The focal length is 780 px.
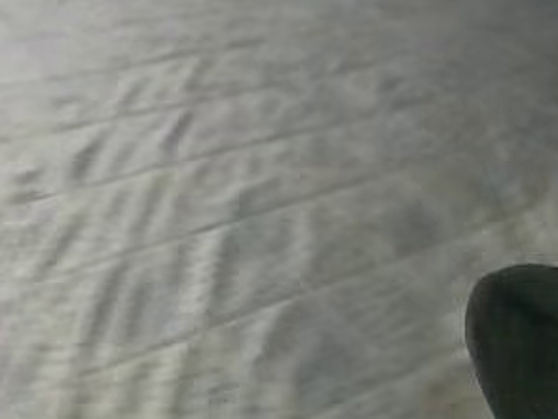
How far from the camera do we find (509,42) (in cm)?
106.0

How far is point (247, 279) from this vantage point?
0.605 m

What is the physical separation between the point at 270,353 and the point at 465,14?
72.8 cm

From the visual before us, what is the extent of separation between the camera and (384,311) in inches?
23.89

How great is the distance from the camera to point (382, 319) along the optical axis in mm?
598

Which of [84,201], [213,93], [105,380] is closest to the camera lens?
[105,380]

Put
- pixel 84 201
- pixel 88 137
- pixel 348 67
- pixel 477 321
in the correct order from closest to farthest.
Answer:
1. pixel 477 321
2. pixel 84 201
3. pixel 88 137
4. pixel 348 67

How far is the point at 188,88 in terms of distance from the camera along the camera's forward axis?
83.4cm

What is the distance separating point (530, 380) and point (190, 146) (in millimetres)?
668

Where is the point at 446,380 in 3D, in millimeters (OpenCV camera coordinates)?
(118, 122, 561)

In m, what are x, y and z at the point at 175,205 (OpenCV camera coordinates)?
(-0.091, -0.003, 0.664)

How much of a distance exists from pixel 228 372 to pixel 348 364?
0.288ft

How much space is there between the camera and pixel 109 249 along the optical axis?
1.979 feet

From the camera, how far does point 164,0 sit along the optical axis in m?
1.007

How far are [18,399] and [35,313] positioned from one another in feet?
0.254

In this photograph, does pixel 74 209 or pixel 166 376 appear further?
pixel 74 209

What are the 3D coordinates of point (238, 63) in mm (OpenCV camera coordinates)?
(-49, -167, 897)

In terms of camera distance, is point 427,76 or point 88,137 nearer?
point 88,137

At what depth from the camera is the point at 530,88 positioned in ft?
3.155

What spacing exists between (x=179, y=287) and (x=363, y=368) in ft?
0.489

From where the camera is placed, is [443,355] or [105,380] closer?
[105,380]

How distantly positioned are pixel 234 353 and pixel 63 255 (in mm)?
160

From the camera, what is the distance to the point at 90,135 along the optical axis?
0.729 meters
